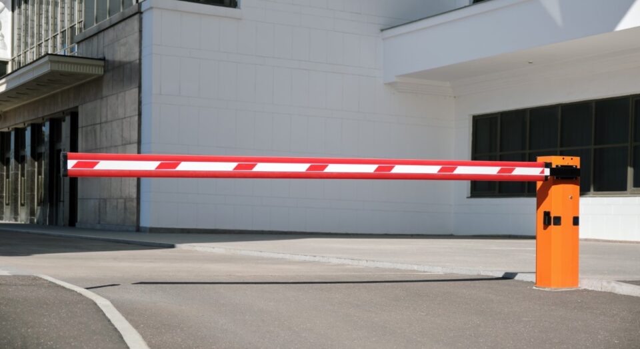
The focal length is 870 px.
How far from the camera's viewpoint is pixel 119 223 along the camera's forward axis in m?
25.1

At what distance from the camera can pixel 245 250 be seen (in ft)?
50.1

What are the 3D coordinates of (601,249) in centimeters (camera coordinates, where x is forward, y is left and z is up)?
(1695, -546, -146)

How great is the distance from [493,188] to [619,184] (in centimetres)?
464

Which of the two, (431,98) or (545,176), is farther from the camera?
(431,98)

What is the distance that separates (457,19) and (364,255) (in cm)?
1110

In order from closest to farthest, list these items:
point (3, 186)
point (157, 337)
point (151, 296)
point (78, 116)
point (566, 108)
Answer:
1. point (157, 337)
2. point (151, 296)
3. point (566, 108)
4. point (78, 116)
5. point (3, 186)

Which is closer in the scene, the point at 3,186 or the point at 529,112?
the point at 529,112

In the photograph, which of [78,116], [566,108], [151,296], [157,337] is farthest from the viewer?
[78,116]

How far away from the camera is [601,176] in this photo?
73.8 feet

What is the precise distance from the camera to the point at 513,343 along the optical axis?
5.92m

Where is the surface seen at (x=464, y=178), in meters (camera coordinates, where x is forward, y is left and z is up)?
(8.76, -1.45, -0.04)

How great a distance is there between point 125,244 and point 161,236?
290 cm

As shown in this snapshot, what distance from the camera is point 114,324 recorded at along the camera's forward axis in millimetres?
6016

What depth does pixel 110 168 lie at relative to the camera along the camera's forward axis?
26.1ft

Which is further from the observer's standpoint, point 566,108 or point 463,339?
point 566,108

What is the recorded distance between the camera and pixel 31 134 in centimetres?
3456

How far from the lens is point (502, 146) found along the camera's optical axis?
2575cm

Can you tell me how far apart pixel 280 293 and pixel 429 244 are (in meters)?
10.4

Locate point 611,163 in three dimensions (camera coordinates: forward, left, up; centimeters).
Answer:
(2223, -740, 28)

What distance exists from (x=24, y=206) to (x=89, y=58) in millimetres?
11966

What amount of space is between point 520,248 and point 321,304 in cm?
1010

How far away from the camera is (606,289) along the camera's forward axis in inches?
344
